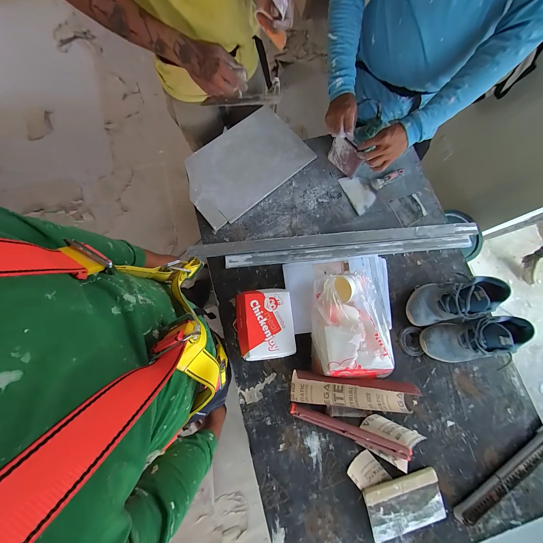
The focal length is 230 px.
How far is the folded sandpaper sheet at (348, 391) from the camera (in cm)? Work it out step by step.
Opposite edges: (291, 380), (421, 395)
Physical size ≈ 33.8 cm
Size in the image = √((421 − 291)² + (395 − 380)²) = 131 px
Depth = focal length × physical size ÷ size in the image = 230 × 33.8 ÷ 131 = 59.3 cm
